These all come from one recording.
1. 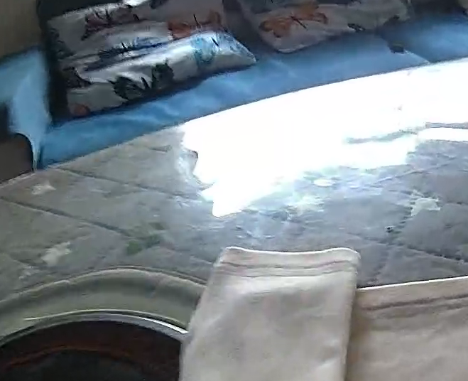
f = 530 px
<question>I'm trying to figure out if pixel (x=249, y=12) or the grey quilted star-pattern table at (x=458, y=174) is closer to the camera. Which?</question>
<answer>the grey quilted star-pattern table at (x=458, y=174)</answer>
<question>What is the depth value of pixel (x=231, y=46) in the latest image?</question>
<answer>Pixel (x=231, y=46) in the latest image sits about 1.616 m away.</answer>
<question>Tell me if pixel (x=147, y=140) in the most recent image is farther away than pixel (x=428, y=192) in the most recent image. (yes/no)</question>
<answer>Yes</answer>
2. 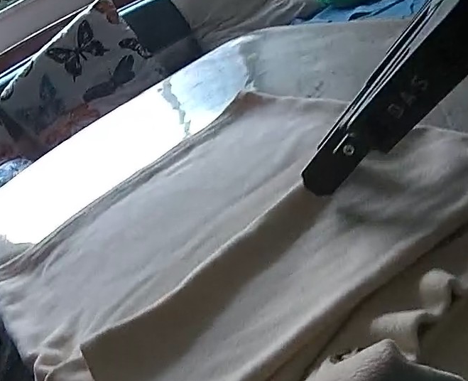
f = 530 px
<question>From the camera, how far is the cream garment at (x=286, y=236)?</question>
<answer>The camera is 0.253 m from the cream garment at (x=286, y=236).</answer>
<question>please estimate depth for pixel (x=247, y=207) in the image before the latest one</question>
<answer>It's about 0.336 m away.</answer>
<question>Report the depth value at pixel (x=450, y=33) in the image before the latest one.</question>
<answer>Roughly 1.607 m.</answer>
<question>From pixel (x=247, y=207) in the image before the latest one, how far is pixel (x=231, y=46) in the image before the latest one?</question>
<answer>About 1.363 m apart.</answer>
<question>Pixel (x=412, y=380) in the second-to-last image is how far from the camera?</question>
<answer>Depth: 0.197 m.</answer>
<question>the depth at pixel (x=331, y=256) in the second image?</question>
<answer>It's 0.225 m away.</answer>
